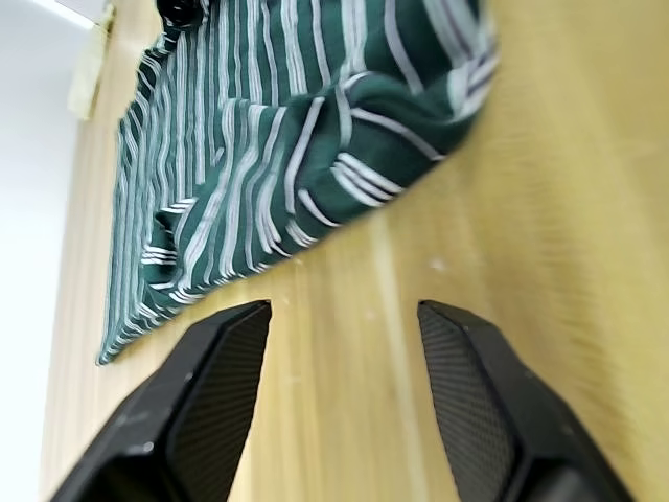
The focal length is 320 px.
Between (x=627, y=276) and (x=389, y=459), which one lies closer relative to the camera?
(x=627, y=276)

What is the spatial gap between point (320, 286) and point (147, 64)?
0.350 metres

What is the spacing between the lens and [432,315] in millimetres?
89

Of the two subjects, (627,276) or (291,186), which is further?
(291,186)

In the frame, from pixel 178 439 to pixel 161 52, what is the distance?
405 millimetres

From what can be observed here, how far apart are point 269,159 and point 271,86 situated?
0.054m

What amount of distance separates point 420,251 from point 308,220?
5.2 centimetres

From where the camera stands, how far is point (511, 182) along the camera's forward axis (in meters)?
0.106

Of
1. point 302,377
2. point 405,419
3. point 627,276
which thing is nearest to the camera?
point 627,276

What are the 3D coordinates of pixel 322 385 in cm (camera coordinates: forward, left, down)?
(15.1, 0.8, 5.4)

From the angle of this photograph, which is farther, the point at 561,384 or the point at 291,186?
the point at 291,186

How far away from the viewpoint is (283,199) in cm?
14.7

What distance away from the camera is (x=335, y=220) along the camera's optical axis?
14.1 centimetres

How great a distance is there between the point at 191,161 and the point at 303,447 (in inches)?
8.61

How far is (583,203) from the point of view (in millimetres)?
94

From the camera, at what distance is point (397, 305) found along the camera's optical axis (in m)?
0.129

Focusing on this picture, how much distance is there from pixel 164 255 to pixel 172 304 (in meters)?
0.038

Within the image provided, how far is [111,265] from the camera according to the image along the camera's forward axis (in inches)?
14.97

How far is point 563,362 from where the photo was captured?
0.305 feet

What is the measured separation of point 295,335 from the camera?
0.543 ft

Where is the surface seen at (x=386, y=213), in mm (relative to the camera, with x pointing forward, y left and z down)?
(136, -21, -25)

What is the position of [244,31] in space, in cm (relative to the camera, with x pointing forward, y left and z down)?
(21.6, 6.4, -16.3)

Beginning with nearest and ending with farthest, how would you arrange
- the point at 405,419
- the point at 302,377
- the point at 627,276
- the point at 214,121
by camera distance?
the point at 627,276, the point at 405,419, the point at 302,377, the point at 214,121
